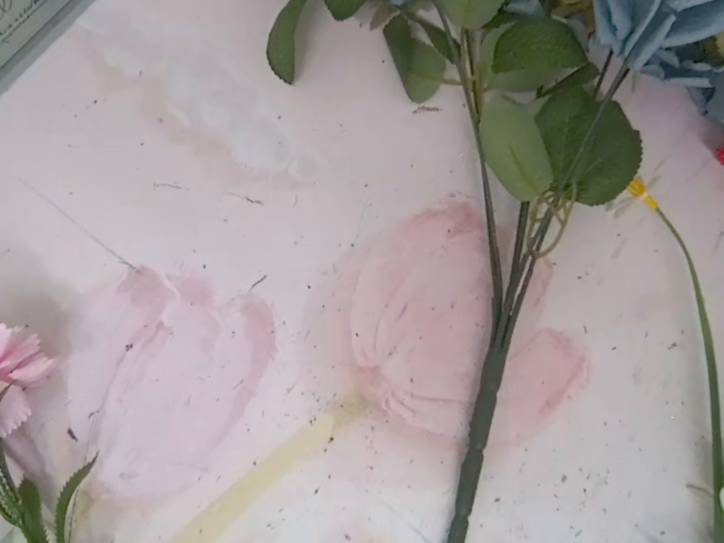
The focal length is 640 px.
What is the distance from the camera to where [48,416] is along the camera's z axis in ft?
0.91

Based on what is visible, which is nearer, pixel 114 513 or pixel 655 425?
pixel 114 513

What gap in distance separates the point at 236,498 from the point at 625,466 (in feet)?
0.56

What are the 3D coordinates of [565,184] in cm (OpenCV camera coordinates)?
(9.1, -3.8, 29.3)

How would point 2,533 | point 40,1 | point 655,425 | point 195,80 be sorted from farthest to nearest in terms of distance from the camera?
1. point 40,1
2. point 195,80
3. point 655,425
4. point 2,533

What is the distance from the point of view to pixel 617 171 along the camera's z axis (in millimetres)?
299

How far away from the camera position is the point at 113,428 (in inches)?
10.92

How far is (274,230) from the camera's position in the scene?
30.7cm

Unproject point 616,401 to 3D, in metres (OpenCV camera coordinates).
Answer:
(0.115, 0.054, 0.300)

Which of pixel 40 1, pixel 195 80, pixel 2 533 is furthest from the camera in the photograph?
pixel 40 1

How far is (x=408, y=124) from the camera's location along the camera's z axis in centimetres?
32.7

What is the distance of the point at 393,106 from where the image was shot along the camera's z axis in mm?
329

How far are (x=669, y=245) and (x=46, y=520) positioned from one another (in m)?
0.31

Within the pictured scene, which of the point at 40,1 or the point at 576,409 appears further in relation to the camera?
the point at 40,1

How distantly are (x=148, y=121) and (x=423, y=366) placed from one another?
0.575 feet

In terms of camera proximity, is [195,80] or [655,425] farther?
[195,80]

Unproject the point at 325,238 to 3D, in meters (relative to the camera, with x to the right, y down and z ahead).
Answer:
(-0.018, -0.016, 0.308)

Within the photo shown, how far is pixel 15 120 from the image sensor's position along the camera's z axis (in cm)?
31.0

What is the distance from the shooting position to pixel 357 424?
0.29 metres

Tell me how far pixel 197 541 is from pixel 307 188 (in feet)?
0.51

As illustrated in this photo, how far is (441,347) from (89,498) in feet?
0.54

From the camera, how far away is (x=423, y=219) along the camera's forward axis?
0.31m

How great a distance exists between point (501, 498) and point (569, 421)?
0.148 ft
